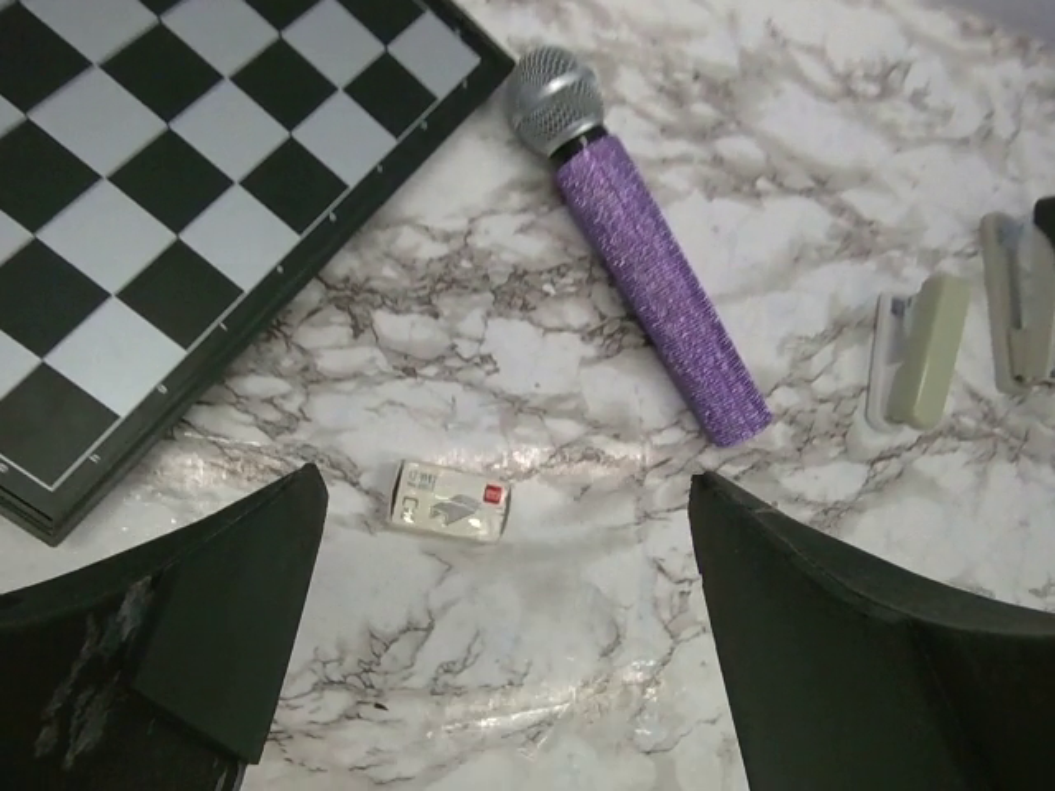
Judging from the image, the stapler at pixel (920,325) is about 10.0 centimeters long.
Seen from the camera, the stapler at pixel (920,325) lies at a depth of 42.2 centimeters.
